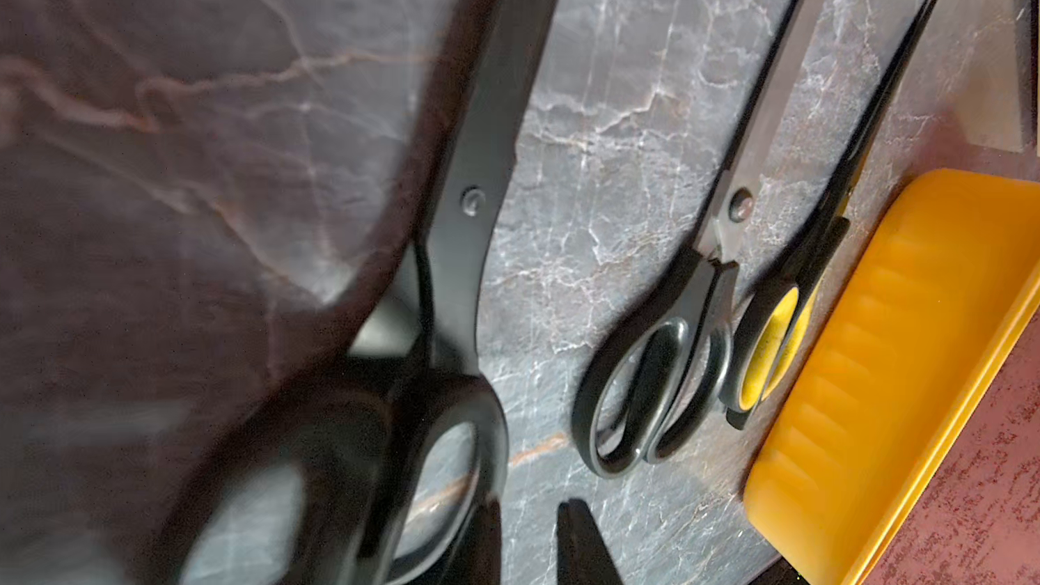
How long is the yellow storage box at its longest point?
[a] 21 centimetres
[b] 14 centimetres
-> a
Which is further off, the yellow storage box or the scissors near 351,423?
[a] the scissors
[b] the yellow storage box
-> b
